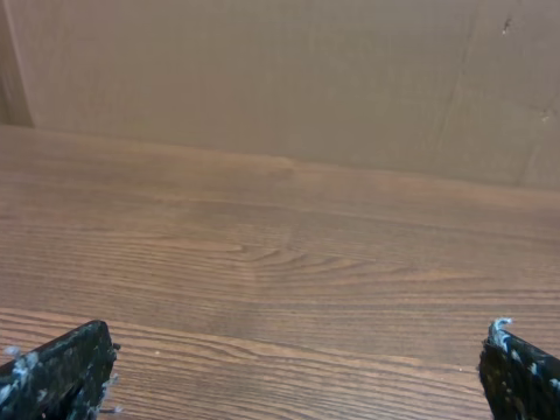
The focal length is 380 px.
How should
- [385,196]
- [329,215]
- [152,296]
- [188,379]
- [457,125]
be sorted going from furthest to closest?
1. [457,125]
2. [385,196]
3. [329,215]
4. [152,296]
5. [188,379]

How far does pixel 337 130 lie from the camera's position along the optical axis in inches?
23.40

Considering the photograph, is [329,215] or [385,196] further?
[385,196]

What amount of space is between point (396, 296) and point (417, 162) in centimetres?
31.4

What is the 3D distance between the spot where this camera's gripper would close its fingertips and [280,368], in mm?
206

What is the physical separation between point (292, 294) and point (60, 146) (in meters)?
0.47

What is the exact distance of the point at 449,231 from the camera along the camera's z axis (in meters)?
0.46

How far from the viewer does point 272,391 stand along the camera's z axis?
266 mm

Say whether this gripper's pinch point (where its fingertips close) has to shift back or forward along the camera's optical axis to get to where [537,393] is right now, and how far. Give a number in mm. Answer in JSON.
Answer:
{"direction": "back", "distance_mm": 24}

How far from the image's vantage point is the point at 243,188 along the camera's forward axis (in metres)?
0.53

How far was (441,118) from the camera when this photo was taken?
56.2cm

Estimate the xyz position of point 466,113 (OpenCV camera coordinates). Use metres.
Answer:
(0.281, -0.145, 0.555)

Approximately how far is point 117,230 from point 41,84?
0.37 m

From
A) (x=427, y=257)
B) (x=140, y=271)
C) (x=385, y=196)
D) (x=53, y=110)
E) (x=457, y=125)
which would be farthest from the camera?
(x=53, y=110)

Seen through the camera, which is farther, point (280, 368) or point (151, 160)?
point (151, 160)

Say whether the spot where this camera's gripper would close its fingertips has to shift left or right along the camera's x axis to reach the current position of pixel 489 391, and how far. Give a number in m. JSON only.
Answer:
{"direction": "right", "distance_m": 0.047}

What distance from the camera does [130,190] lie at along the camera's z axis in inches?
19.72

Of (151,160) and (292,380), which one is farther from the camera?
(151,160)

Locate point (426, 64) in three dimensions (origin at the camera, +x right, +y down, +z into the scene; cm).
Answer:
(21.0, -20.8, 53.0)

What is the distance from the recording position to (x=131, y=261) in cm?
37.9

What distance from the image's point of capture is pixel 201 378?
0.27 metres

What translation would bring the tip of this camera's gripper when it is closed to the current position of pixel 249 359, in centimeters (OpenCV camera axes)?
(-2.8, 8.0, 19.3)

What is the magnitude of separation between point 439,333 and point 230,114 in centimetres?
44.4

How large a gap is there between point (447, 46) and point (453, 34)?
0.63 inches

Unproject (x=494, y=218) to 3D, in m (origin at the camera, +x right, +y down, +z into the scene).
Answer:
(0.287, 0.012, 0.490)

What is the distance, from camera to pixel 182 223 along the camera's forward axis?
1.453ft

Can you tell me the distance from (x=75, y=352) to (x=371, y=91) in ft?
1.81
